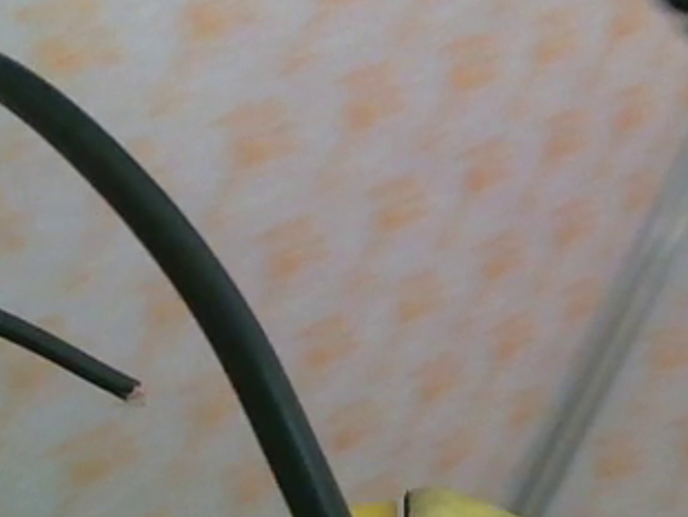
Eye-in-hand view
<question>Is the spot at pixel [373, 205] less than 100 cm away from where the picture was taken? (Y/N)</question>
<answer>Y.</answer>
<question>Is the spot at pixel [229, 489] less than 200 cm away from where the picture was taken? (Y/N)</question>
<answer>Y.</answer>
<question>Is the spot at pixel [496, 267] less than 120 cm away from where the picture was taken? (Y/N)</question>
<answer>Y.</answer>
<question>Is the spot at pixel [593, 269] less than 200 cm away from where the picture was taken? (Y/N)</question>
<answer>Y.</answer>
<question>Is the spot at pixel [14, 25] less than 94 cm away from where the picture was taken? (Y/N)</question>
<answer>Y.</answer>
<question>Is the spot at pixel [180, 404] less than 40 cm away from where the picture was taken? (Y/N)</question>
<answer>N.</answer>
